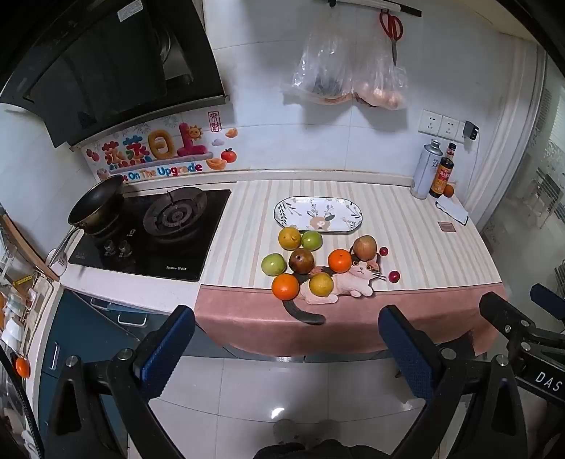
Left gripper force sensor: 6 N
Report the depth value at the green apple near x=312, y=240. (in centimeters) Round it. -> The camera is 59 centimeters from the green apple near x=312, y=240.
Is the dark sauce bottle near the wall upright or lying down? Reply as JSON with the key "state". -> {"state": "upright"}
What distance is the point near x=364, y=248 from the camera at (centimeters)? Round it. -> 56 centimeters.
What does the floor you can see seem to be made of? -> It seems to be made of glossy light-coloured tiles.
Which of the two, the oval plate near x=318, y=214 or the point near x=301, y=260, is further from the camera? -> The oval plate is farther.
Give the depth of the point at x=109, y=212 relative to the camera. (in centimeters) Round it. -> About 67 centimeters from the camera.
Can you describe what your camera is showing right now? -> I see a kitchen with a black gas stove on the left and a counter with a striped pink-edged cloth holding assorted round fruits, a plate and some bottles, with black robot arms in the foreground.
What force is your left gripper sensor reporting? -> 6 N
